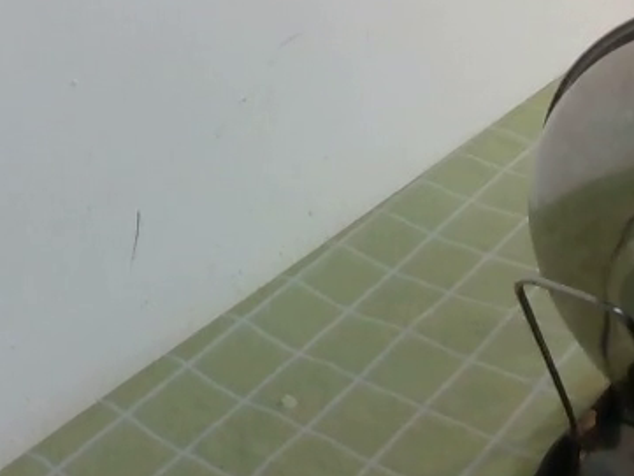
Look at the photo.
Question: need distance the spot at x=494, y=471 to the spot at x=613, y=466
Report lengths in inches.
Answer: They're about 17.9 inches apart.

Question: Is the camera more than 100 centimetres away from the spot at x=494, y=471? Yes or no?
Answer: no

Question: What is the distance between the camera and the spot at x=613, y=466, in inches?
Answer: It's 4.2 inches away.

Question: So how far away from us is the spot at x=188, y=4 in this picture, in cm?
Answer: 52.5 centimetres or so.

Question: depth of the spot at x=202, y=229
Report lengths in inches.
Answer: 23.7 inches or so.

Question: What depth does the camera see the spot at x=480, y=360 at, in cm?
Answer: The depth is 62.5 centimetres.

